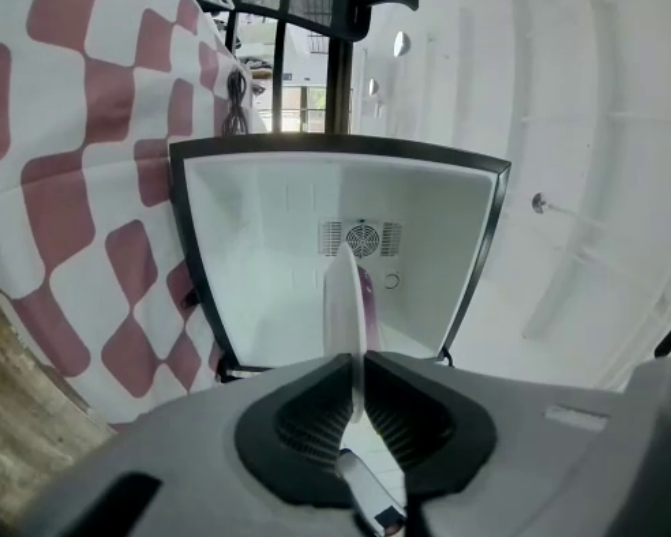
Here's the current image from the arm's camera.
Is pixel 337,179 more remote from the camera than pixel 460,271?
Yes.
How far off is pixel 167,239 from whoever took this picture, in m?
0.255 metres.
How far is pixel 244,112 from me, looking through this camera, in m?
0.413 metres.
